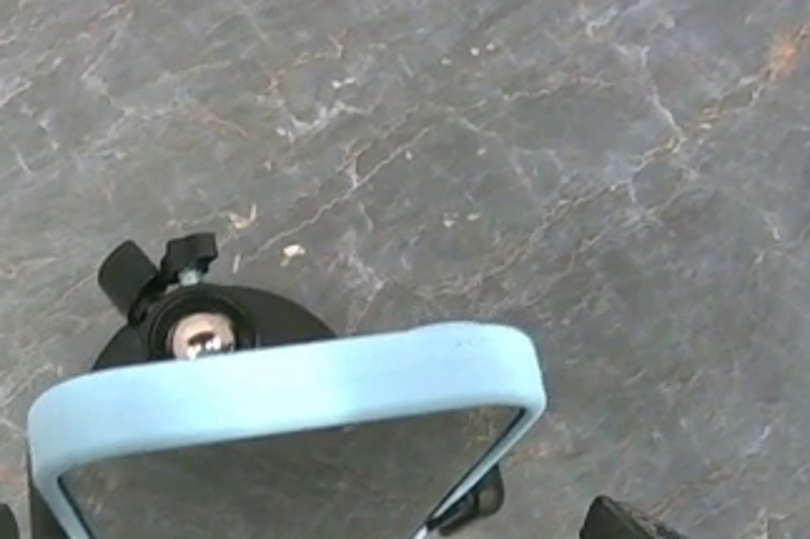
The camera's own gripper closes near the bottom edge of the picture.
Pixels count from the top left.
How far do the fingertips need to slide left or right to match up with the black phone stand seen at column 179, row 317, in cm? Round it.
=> Left by 3 centimeters.
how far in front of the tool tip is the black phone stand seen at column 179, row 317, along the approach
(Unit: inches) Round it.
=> Approximately 3 inches.
